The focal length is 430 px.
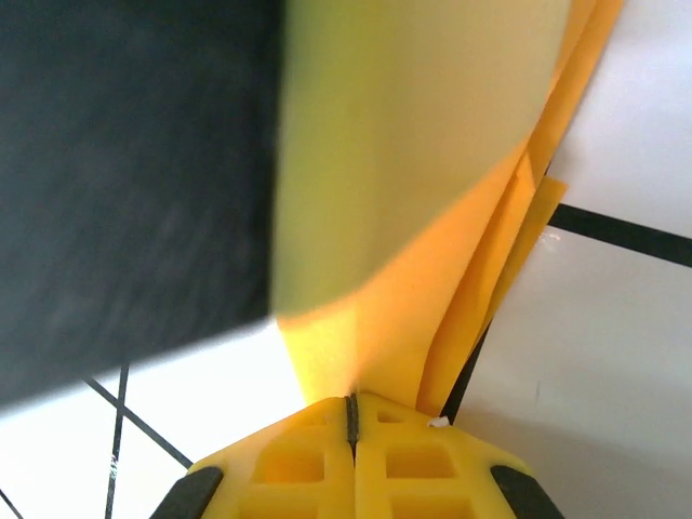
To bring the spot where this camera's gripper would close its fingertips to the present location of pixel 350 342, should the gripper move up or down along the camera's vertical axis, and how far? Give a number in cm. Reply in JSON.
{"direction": "up", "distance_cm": 1.8}

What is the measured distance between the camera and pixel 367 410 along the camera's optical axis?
0.267 ft

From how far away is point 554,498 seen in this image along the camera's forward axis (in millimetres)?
76

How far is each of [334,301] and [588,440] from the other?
0.053 metres

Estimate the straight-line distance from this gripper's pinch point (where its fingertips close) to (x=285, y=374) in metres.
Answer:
0.021

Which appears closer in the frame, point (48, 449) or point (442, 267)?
point (442, 267)

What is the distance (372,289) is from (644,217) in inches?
1.87

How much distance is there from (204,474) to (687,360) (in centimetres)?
7.3

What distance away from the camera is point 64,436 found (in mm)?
168

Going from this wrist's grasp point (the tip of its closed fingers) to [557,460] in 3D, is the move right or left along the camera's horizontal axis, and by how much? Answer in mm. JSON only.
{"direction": "right", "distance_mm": 35}

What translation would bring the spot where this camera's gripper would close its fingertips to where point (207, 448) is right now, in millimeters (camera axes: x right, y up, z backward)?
(-42, -19, -30)

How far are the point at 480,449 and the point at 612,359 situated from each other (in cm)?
2.6

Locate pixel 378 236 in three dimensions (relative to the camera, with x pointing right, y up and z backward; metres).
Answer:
(0.007, 0.006, -0.085)

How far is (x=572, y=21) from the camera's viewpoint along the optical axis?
6.4 cm

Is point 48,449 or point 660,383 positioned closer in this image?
point 660,383

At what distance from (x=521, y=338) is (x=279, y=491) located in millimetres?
47

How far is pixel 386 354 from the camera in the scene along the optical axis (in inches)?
3.42

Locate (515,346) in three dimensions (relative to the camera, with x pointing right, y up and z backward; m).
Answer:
(0.030, -0.015, -0.076)

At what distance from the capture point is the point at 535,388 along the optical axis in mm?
75

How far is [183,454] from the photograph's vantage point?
0.130 meters

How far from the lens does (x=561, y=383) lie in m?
0.073

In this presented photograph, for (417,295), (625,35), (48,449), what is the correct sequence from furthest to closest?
(48,449), (417,295), (625,35)

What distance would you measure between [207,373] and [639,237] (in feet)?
0.347

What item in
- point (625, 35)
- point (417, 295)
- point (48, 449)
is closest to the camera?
point (625, 35)

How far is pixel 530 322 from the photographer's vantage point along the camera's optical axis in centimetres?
7.4

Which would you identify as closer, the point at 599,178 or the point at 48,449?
the point at 599,178

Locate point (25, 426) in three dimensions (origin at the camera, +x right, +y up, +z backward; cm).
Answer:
(-14.1, -7.1, -18.6)
